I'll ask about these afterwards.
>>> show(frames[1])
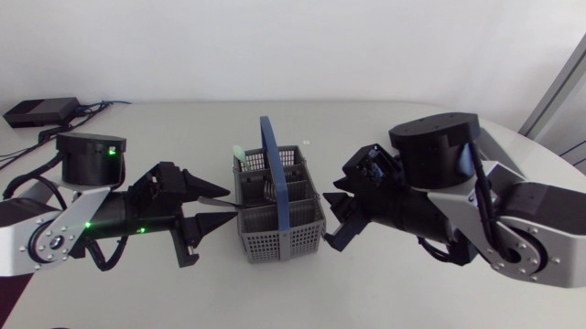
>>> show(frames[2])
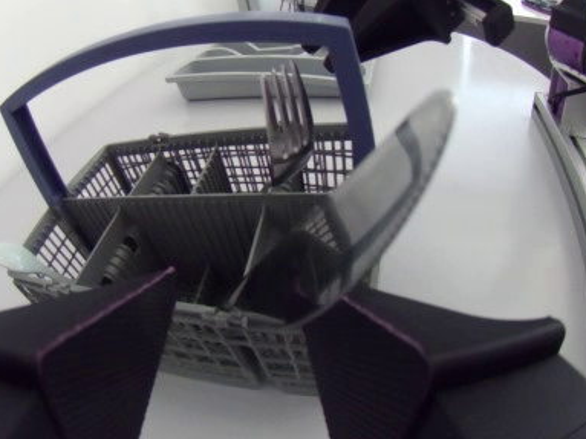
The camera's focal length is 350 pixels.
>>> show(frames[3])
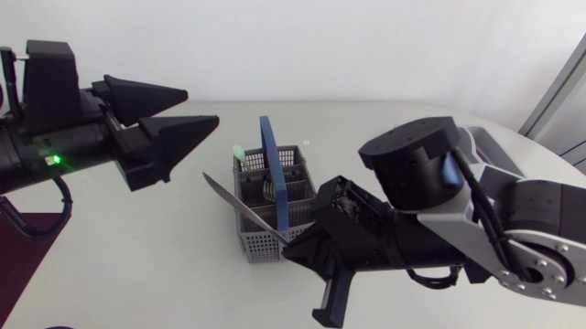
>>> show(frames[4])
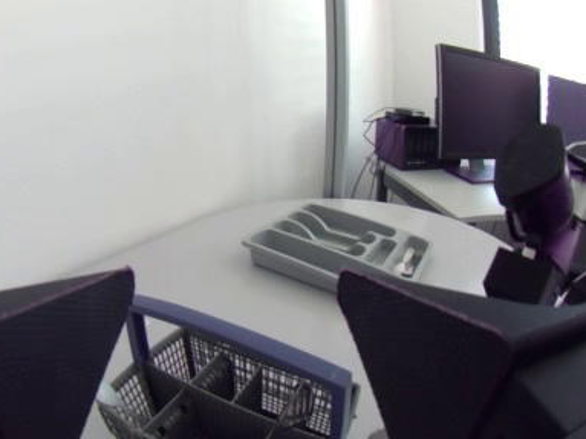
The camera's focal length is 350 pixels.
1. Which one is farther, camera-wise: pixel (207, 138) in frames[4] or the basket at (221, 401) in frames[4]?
Pixel (207, 138) in frames[4]
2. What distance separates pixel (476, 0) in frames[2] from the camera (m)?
0.144 m
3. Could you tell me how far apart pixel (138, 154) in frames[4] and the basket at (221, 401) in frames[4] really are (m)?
0.649 m
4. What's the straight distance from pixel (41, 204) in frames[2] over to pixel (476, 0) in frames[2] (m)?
0.572 m
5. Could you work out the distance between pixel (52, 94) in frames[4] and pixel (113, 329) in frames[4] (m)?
0.679 m
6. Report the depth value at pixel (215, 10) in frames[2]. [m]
1.097 m
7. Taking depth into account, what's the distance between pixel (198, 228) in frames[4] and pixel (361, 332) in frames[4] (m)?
0.852 m
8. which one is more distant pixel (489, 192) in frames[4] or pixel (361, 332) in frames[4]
Pixel (489, 192) in frames[4]
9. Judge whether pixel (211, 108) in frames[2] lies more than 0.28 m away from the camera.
Yes
